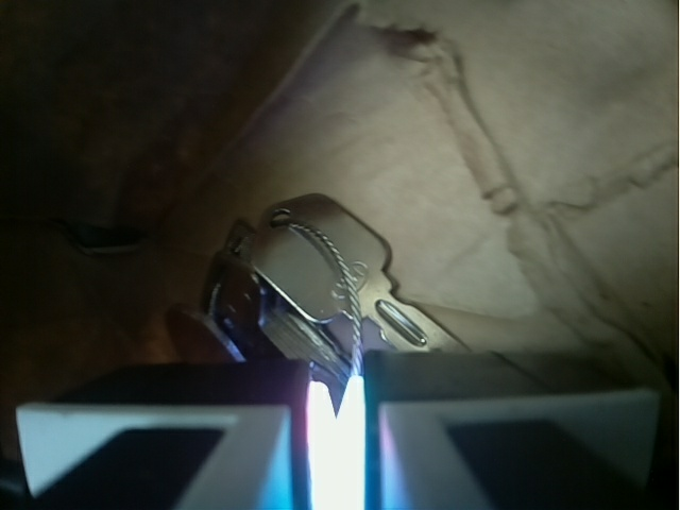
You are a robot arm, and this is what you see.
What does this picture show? It shows a gripper's jaws close to a bunch of keys on a wire loop, resting on a creased tan surface.
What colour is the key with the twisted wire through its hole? It is silver.
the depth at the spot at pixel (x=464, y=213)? about 6.8 cm
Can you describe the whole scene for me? A bunch of metal keys on a twisted wire loop lies against a creased, tan surface that looks like leather or worn fabric. The two jaws of a gripper reach in from the bottom of the photo, with a bright glare between them. The lighting is dim, and the left side is mostly dark brown shadow.
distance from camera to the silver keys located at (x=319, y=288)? about 8.2 cm
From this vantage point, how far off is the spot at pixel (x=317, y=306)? about 8.2 cm
